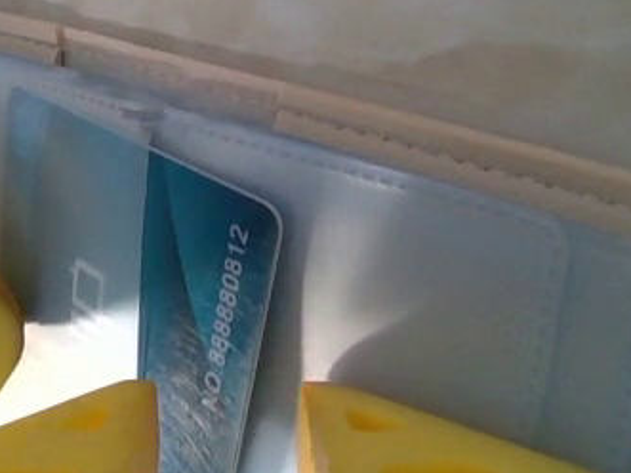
The sideways and vertical offset from the gripper's axis to the bright blue credit card at (210,250) is 0.2 centimeters to the left and 1.6 centimeters up.
For the fingertips to be even with the bright blue credit card at (210,250), the arm must advance 1.3 centimeters.
